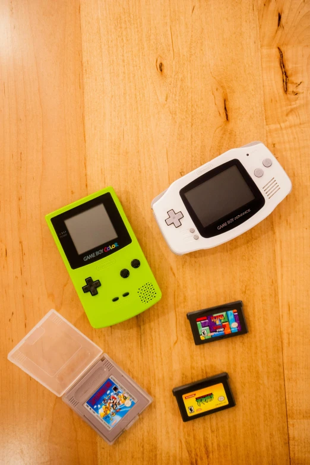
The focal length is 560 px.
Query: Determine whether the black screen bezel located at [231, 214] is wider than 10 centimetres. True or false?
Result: false
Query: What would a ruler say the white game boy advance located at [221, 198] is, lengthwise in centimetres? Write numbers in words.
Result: fourteen centimetres
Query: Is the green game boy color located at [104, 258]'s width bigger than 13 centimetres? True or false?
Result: false
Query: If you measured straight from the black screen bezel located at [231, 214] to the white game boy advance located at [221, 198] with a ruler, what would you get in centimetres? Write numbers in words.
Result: two centimetres
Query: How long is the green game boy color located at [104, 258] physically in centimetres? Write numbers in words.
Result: thirteen centimetres
